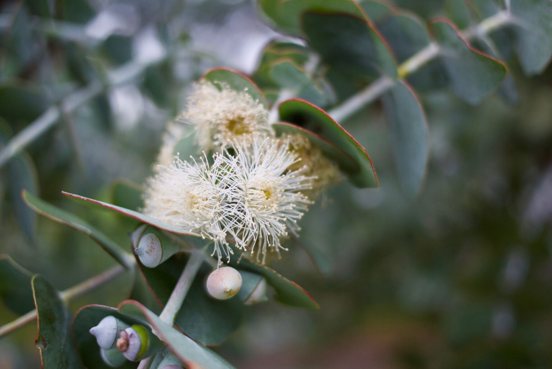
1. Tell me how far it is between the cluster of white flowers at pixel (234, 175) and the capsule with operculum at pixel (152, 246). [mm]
30 mm
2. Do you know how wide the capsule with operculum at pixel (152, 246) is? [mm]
9 mm
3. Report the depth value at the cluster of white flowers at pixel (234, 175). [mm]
150 mm
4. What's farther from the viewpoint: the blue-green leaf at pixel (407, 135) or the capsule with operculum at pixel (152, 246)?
the blue-green leaf
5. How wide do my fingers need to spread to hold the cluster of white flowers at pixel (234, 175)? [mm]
45 mm
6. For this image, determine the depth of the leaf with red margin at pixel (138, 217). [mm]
129 mm
